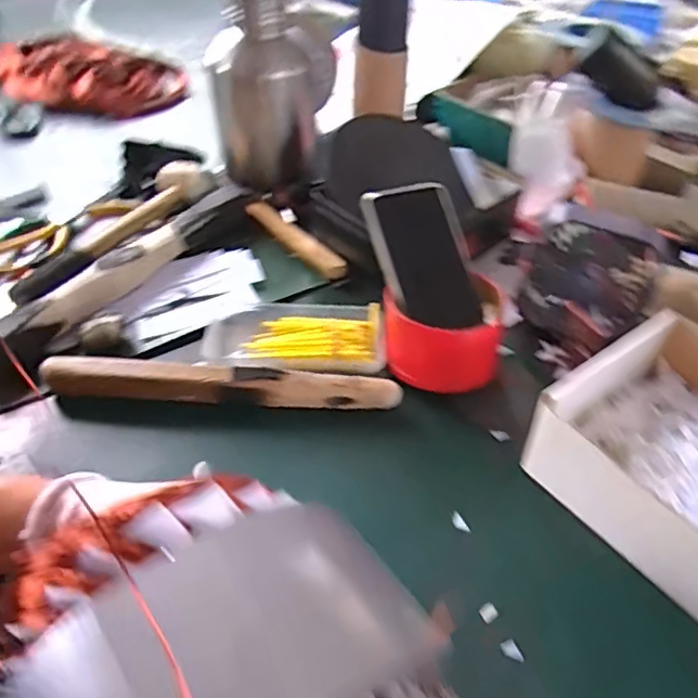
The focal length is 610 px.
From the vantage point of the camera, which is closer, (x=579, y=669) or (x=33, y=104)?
(x=579, y=669)

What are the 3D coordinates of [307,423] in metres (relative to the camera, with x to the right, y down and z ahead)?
(-0.034, 0.063, 0.518)

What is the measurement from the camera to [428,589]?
45.0cm

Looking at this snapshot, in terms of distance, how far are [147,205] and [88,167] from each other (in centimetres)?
32.8

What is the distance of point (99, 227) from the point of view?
0.673m

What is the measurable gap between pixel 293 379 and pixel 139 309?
189 mm

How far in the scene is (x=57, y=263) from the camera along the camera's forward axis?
24.22 inches

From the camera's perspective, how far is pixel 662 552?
0.367 m

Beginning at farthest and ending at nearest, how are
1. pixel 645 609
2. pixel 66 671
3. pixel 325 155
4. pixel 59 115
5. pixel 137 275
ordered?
pixel 59 115 > pixel 325 155 > pixel 137 275 > pixel 645 609 > pixel 66 671

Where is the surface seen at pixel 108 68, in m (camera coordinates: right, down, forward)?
(-0.358, -0.421, 0.957)

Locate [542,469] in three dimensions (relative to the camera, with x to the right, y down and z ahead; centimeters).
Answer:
(14.0, 8.8, 43.1)

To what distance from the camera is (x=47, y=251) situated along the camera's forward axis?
658 mm

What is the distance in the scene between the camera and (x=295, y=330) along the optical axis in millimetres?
562

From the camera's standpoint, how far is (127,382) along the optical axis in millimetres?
508

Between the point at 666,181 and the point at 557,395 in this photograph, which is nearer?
the point at 557,395

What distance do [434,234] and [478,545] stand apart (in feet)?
0.993

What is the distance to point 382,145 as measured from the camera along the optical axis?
0.743 m

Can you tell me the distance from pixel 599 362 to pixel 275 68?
0.477 meters

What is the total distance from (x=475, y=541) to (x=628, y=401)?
6.73 inches

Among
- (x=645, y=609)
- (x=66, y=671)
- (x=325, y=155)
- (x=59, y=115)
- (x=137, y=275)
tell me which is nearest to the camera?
(x=66, y=671)

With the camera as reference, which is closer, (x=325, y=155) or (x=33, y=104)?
(x=325, y=155)

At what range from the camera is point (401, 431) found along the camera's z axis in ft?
1.660

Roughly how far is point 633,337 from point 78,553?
40.6cm
